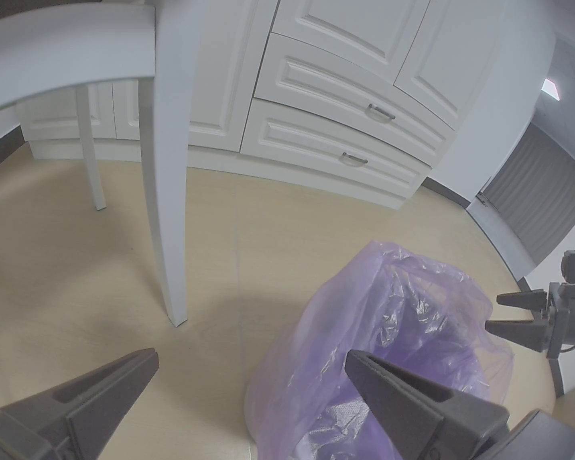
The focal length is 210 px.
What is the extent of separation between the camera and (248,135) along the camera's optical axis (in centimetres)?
60.9

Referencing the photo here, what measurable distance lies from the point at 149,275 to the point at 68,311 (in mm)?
170

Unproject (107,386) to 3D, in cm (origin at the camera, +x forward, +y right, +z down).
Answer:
(4.0, -5.7, 5.1)

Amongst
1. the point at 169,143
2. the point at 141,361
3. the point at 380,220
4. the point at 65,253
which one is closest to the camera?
the point at 141,361

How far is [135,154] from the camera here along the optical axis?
0.551 m

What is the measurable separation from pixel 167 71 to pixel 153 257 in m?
0.384

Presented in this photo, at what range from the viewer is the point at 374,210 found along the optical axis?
2.931 ft

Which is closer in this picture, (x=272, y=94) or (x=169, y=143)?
(x=169, y=143)

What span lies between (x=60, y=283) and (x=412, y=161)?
114.3 cm

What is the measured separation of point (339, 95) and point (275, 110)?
0.194 meters

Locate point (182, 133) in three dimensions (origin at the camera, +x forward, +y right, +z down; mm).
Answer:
(115, -63, -63)

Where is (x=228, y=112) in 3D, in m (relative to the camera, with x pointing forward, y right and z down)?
(0.546, -0.159, -0.342)

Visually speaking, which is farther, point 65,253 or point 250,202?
point 250,202

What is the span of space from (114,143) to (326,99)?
667 millimetres

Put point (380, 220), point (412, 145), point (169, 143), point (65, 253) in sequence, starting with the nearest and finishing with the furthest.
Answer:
point (169, 143) → point (65, 253) → point (412, 145) → point (380, 220)

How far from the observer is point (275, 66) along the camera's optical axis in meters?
0.478

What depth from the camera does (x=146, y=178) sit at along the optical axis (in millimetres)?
129

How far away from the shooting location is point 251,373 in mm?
289

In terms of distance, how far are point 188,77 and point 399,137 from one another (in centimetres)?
79.9

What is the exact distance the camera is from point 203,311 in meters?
0.334

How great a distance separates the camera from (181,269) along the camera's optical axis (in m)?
0.207

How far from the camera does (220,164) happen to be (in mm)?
670

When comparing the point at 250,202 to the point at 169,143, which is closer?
the point at 169,143
